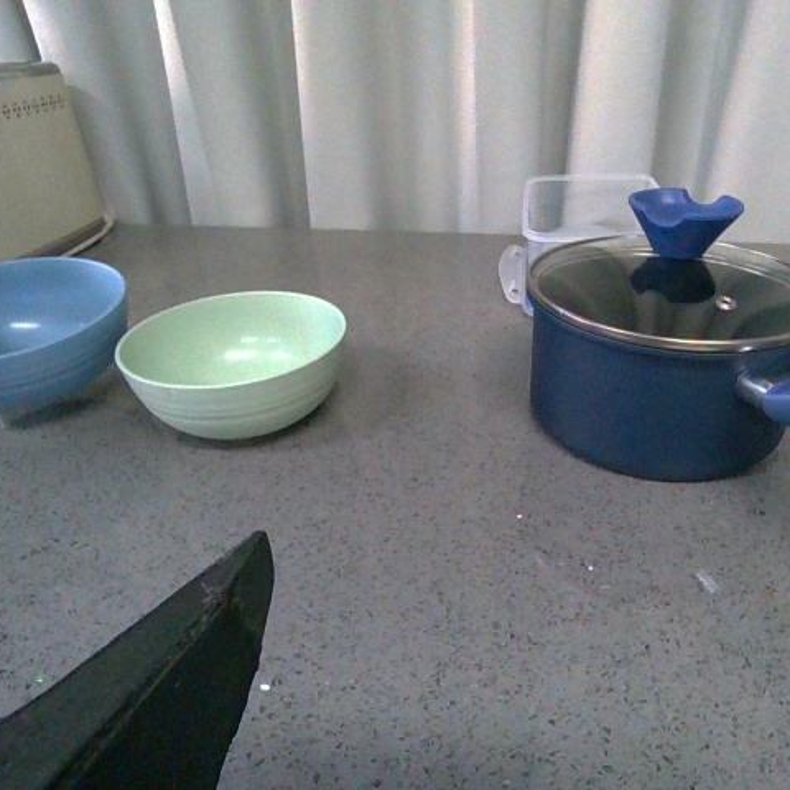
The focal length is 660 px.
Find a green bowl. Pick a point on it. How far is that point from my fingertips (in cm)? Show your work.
Where the fingertips would meet: at (527, 550), depth: about 10.0 cm
Green bowl: at (232, 366), depth: about 45.3 cm
Ahead = object depth - fingertip depth = 45.3 - 10.0 = 35.3 cm
Right of the fingertips: about -17.7 cm
Down from the fingertips: about -4.8 cm
Straight-line distance = sqrt(ahead^2 + right^2 + down^2) = sqrt(35.3^2 + (-17.7)^2 + (-4.8)^2) = 39.8 cm
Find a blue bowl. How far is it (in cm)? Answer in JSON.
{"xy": [38, 325], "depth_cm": 47.1}
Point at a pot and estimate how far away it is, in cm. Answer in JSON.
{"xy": [670, 377], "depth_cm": 32.4}
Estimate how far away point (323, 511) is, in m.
0.34
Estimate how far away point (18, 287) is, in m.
0.46
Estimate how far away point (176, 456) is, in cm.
38.4
